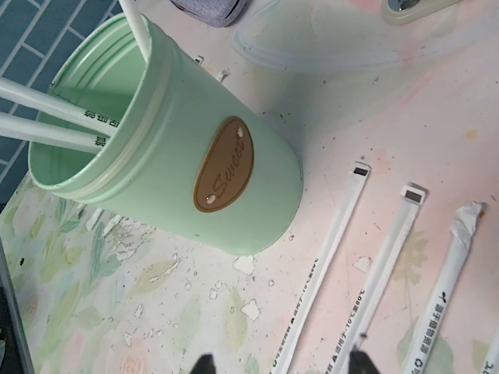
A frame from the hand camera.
Length of the brown oval label (longest side)? Answer in inches. A rough figure will do. Write numbers in words. Two inches.
Camera-to-mint-green storage cup range? Answer in inches. A rough figure will do. Write numbers in words. Seven inches.
